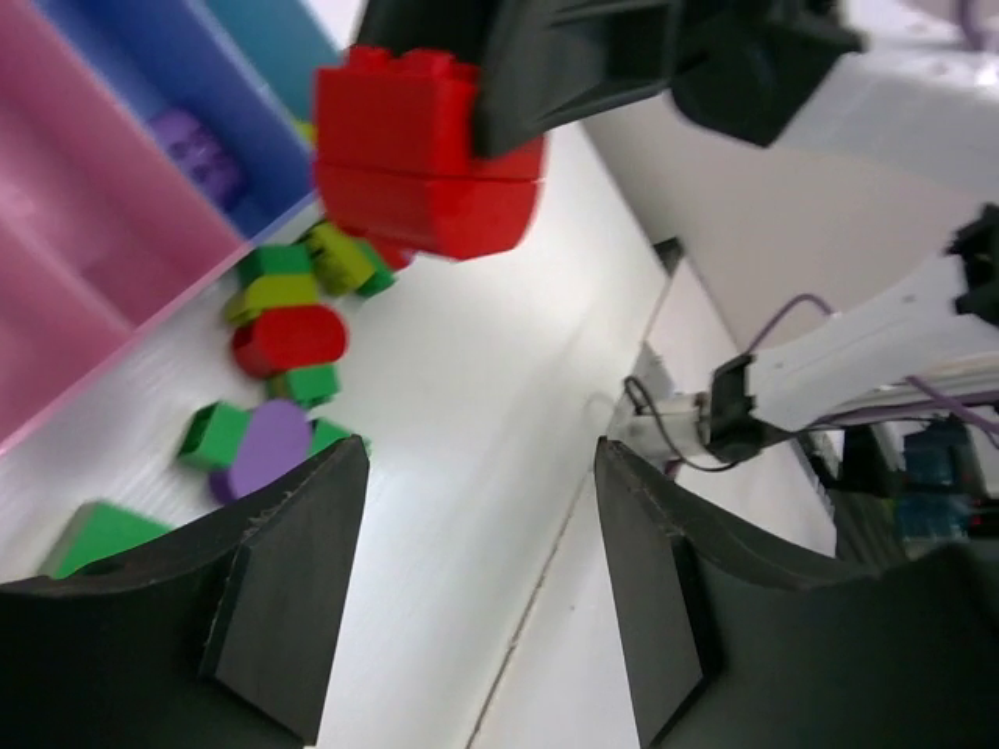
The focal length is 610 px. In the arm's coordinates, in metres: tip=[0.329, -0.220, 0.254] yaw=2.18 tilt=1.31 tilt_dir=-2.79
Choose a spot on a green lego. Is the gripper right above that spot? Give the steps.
Green lego: at (216, 429)
Spot straight below the gripper: (161, 526)
Error right in the image ≈ 0.011 m
Error up in the image ≈ 0.049 m
Image right, in the arm's axes = (cos(yaw), sin(yaw)) = (cos(2.18), sin(2.18)) = (-0.572, 0.820)
Image up, in the arm's axes = (-sin(yaw), cos(yaw)) = (-0.820, -0.572)
Move = error right × image right + error up × image up = 0.011 × (-0.572, 0.820) + 0.049 × (-0.820, -0.572) = (-0.046, -0.019) m
Target = tip + move = (0.329, -0.220) + (-0.046, -0.019) = (0.283, -0.239) m
Distance to move = √((-0.046)² + (-0.019)²) = 0.050 m
Lined up (within 0.02 m)? 0.050 ≥ 0.02, so no
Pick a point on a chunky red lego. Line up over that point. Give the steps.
Chunky red lego: at (403, 180)
Spot straight below the gripper: (161, 526)
Error right in the image ≈ -0.038 m, ignoring height (the point only appears right of the landing spot because of the viewpoint)
Error up in the image ≈ 0.049 m
Image right, in the arm's axes = (cos(yaw), sin(yaw)) = (cos(2.18), sin(2.18)) = (-0.572, 0.820)
Image up, in the arm's axes = (-sin(yaw), cos(yaw)) = (-0.820, -0.572)
Move = error right × image right + error up × image up = -0.038 × (-0.572, 0.820) + 0.049 × (-0.820, -0.572) = (-0.018, -0.059) m
Target = tip + move = (0.329, -0.220) + (-0.018, -0.059) = (0.311, -0.279) m
Distance to move = √((-0.018)² + (-0.059)²) = 0.062 m
Lined up already (within 0.02 m)? 0.062 ≥ 0.02, so no
